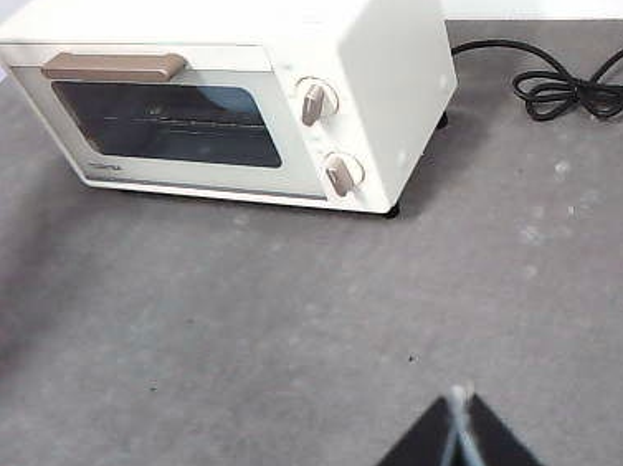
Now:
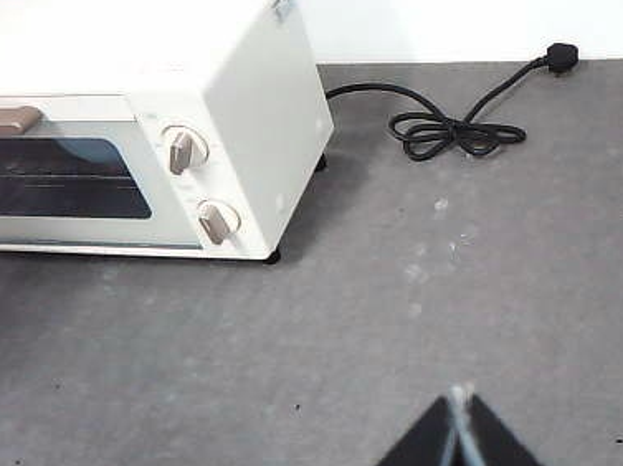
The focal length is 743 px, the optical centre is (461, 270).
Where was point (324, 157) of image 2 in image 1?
[446, 114]
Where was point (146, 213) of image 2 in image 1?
[276, 163]
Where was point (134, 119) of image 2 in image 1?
[271, 70]
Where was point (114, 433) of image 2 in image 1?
[240, 370]
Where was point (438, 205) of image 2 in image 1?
[558, 167]
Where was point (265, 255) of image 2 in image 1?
[385, 209]
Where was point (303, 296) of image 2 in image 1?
[419, 251]
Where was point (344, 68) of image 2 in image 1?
[471, 24]
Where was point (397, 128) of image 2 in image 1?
[521, 86]
